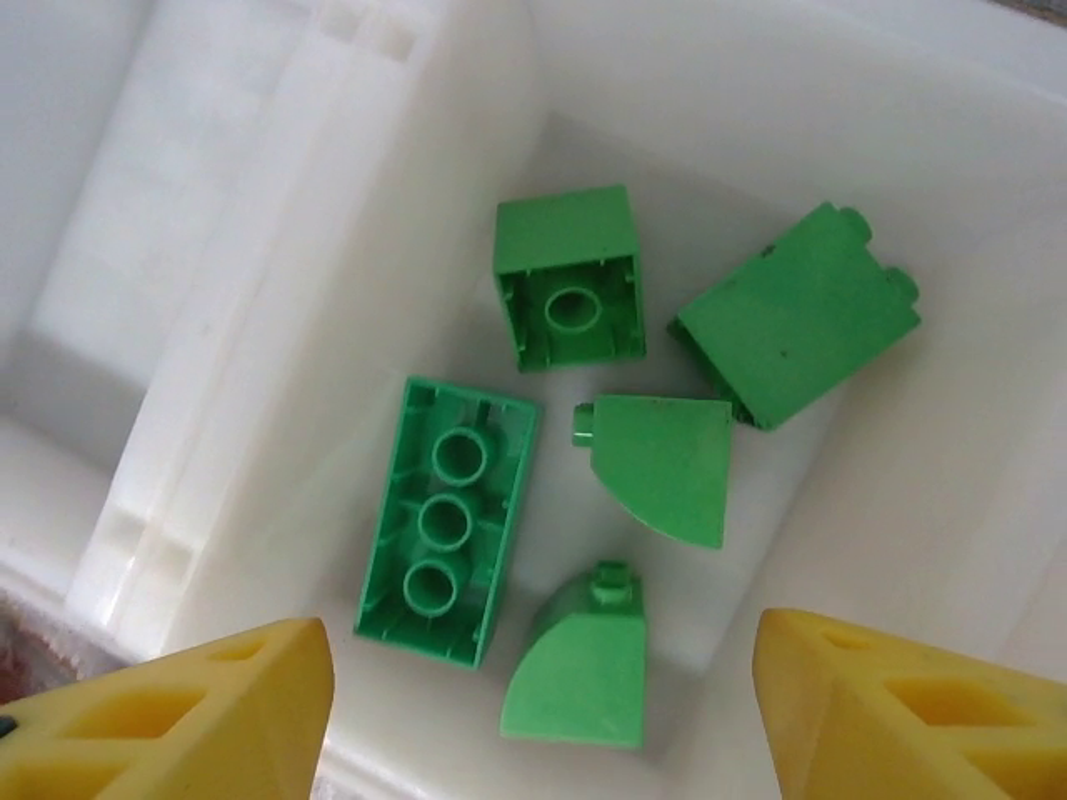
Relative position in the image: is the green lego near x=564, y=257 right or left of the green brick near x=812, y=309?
Left

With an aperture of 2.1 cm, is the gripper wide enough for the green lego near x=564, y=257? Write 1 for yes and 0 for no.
0

